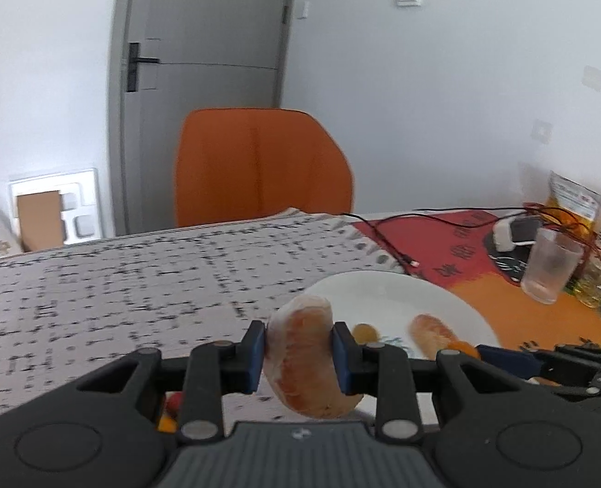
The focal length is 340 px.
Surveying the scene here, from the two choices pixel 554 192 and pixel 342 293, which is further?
pixel 554 192

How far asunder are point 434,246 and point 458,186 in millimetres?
445

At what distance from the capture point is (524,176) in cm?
72.4

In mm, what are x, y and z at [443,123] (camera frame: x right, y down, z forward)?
(428, -364, 920)

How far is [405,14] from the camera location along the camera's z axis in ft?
3.05

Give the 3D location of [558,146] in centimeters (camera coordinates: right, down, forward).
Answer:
(61.6, -23.7, 62.2)

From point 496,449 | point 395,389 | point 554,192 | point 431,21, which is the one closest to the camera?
point 496,449

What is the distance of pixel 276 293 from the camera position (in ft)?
1.27

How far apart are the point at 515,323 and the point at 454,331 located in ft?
0.47

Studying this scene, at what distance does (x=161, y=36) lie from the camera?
4.176 ft

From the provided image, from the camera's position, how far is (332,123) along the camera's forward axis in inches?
54.95

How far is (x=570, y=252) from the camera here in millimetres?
389

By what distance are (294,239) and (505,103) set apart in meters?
0.69

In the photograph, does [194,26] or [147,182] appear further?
[147,182]

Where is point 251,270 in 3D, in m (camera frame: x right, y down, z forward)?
(-0.061, 0.033, 0.421)

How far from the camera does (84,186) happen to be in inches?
54.44

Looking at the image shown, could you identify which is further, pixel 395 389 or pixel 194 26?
pixel 194 26

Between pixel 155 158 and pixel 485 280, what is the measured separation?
5.013 feet

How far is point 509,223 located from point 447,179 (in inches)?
15.77

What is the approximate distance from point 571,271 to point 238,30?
1680 millimetres

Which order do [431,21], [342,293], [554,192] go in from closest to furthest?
[342,293] → [554,192] → [431,21]

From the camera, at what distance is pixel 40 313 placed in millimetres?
287

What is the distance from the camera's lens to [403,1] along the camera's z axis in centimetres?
90.3
